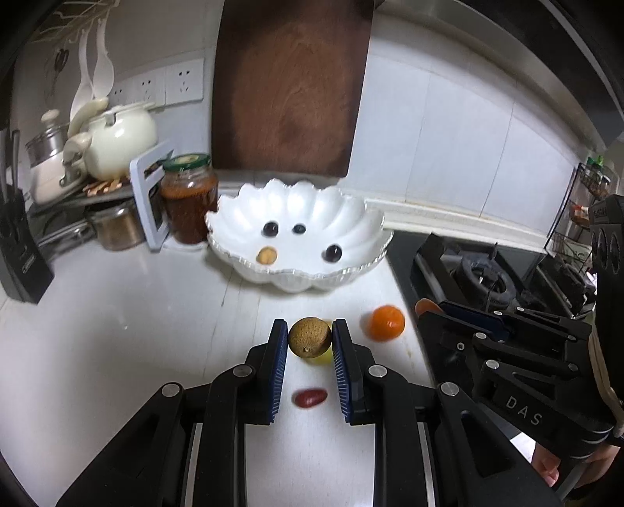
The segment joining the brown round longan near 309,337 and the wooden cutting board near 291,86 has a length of 408 mm.
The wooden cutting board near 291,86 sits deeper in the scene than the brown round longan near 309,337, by 218 mm.
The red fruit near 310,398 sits 202 mm from the camera.
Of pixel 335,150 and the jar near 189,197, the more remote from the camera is pixel 335,150.
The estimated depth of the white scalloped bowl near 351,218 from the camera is 438 mm.
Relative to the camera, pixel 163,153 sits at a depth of 340 mm.
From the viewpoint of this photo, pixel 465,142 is 405 mm away.
